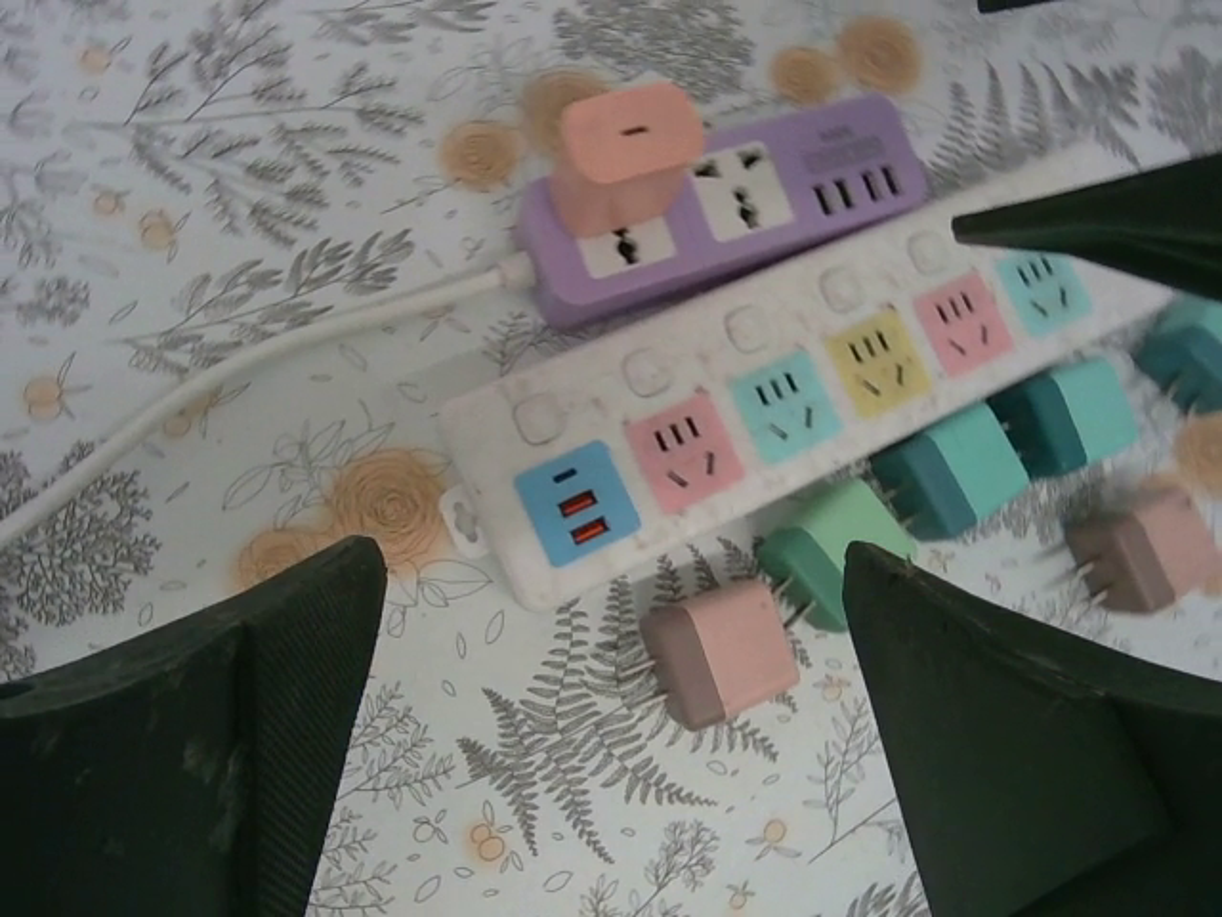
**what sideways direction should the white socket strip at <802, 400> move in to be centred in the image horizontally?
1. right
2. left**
2

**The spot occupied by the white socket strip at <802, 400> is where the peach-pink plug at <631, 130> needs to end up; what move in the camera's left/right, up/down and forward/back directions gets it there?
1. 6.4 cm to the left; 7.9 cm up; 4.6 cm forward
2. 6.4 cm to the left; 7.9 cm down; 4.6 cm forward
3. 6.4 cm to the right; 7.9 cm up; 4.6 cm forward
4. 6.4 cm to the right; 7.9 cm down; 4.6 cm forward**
4

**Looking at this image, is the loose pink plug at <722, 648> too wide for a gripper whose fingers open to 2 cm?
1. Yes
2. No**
1

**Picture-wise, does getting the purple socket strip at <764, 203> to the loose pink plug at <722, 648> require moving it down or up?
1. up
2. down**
2

